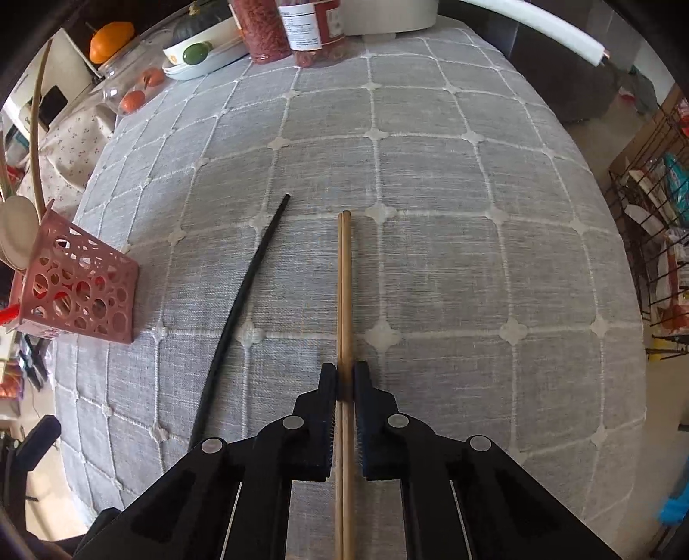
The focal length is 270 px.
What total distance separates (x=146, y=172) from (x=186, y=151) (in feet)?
0.181

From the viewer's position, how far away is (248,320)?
14.0 cm

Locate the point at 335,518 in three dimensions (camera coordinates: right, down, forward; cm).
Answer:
(-0.5, 10.7, 10.0)

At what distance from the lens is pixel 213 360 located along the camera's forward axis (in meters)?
0.133

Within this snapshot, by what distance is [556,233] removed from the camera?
0.418 ft

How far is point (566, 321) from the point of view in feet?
0.378

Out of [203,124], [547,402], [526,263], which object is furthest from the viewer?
[203,124]

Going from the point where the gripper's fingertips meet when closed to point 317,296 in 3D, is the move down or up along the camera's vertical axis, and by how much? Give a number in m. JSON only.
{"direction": "up", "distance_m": 0.040}

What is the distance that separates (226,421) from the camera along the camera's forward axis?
128 mm

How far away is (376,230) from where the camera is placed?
143 mm

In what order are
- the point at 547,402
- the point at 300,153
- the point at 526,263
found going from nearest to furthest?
1. the point at 547,402
2. the point at 526,263
3. the point at 300,153

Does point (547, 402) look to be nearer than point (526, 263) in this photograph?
Yes

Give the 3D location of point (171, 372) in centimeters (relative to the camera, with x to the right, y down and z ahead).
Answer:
(-11.2, 4.5, 13.9)

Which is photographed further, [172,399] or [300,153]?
[300,153]

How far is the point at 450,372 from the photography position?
0.121m

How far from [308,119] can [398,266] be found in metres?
0.141

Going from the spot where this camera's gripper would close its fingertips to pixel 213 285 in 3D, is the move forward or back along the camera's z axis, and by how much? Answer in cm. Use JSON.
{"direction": "forward", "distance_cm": 1.9}

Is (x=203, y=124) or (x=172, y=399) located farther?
(x=203, y=124)

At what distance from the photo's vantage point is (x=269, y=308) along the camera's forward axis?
0.460 ft

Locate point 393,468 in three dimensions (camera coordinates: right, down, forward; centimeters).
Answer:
(1.4, 4.8, 6.6)

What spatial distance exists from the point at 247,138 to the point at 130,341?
18.2 cm

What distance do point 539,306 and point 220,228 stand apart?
0.202 metres

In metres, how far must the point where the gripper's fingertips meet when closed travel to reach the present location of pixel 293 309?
0.045

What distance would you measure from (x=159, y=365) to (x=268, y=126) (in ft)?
0.651

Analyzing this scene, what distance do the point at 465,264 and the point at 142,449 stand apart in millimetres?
248

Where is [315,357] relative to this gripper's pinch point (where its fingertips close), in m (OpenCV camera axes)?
(-0.017, -0.009, 0.002)

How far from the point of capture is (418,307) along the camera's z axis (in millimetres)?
131
